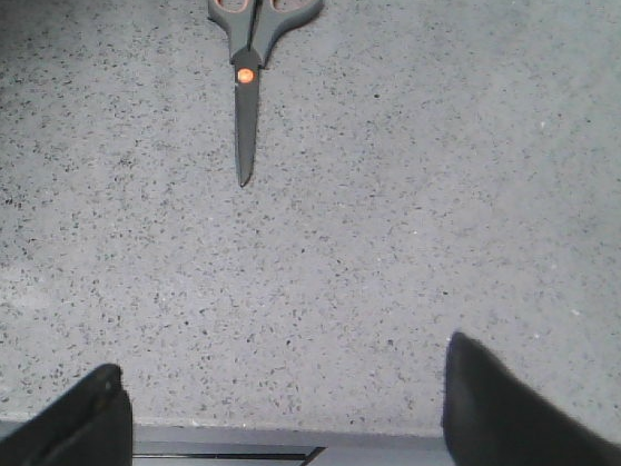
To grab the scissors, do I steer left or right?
Left.
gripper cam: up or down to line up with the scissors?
Up.
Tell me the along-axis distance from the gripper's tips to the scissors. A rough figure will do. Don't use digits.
Twelve inches.
